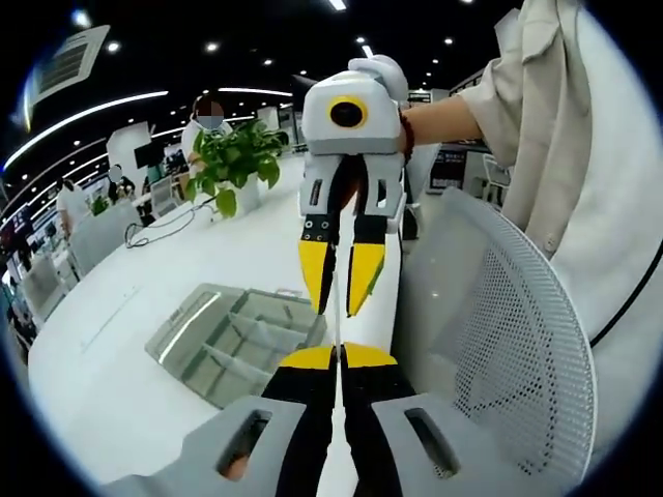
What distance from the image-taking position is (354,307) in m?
0.13

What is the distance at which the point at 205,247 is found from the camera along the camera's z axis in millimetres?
501

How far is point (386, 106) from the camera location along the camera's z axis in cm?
12.6

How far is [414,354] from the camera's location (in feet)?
0.71

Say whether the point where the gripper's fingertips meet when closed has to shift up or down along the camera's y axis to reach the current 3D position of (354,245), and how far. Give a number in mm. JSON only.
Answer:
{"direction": "up", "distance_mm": 60}

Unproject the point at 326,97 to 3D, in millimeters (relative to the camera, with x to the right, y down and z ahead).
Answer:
(-7, -100, 121)

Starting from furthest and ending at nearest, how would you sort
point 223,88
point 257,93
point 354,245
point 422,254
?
point 257,93, point 223,88, point 422,254, point 354,245

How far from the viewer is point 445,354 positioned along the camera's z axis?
0.594ft

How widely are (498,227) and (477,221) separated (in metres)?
0.04

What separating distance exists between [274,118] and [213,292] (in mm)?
5956

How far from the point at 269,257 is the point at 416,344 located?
32.2cm

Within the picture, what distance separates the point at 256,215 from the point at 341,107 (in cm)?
57.9

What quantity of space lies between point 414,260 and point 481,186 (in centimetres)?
254.8

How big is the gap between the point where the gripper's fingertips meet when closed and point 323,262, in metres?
0.06

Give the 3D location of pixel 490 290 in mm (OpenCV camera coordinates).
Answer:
(139, 39, 160)

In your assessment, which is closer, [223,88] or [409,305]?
[409,305]

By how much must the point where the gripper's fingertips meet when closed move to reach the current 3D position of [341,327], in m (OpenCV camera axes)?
(0.002, 0.044, 0.151)

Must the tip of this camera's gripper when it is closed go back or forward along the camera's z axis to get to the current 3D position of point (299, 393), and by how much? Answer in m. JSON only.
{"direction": "back", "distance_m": 0.053}

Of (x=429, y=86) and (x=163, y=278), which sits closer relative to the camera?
(x=163, y=278)

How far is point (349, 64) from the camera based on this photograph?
0.14 m

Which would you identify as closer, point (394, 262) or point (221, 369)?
point (221, 369)

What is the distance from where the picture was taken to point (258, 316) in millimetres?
284

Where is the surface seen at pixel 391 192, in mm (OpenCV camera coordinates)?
(39, -40, 152)

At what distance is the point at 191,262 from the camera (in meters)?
0.44

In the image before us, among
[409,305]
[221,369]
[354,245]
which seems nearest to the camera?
[354,245]

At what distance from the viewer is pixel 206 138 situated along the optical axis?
564mm

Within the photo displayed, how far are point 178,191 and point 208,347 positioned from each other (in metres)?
4.56
